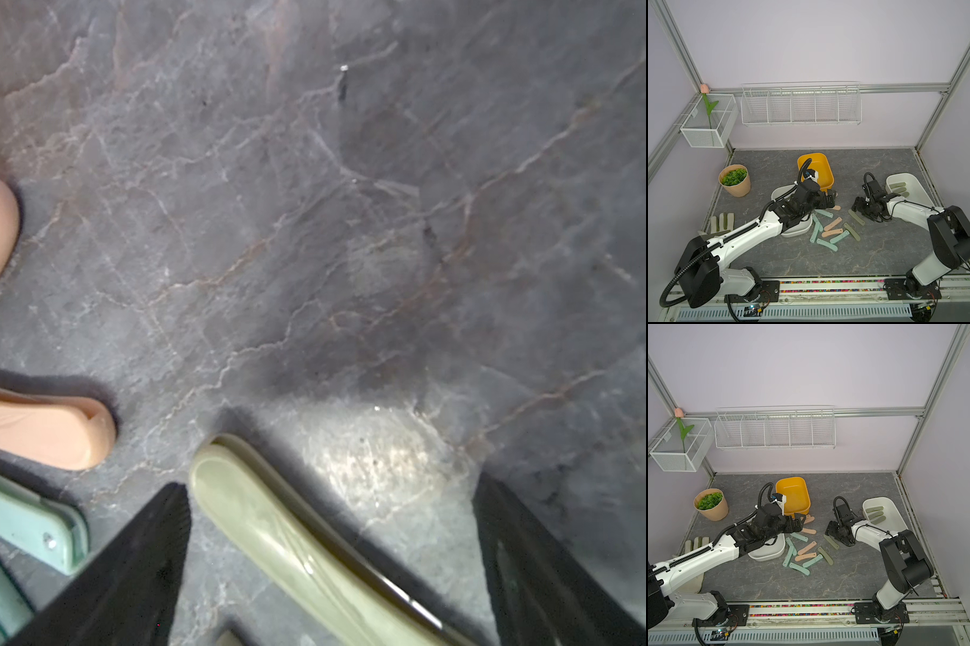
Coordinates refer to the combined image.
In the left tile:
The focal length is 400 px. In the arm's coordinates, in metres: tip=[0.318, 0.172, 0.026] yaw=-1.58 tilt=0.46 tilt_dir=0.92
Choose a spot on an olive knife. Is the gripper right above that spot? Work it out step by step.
Olive knife: at (287, 549)
Where the gripper would land: (346, 476)
Error right in the image ≈ -0.015 m
Error up in the image ≈ -0.020 m
Image right, in the arm's axes = (cos(yaw), sin(yaw)) = (cos(-1.58), sin(-1.58)) = (-0.009, -1.000)
Image up, in the arm's axes = (-sin(yaw), cos(yaw)) = (1.000, -0.009)
Move = error right × image right + error up × image up = -0.015 × (-0.009, -1.000) + (-0.020) × (1.000, -0.009) = (-0.020, 0.015) m
New position = tip + move = (0.318, 0.172) + (-0.020, 0.015) = (0.298, 0.187) m
Distance to move = √((-0.020)² + 0.015²) = 0.025 m
Lined up (within 0.02 m)? 0.025 ≥ 0.02, so no
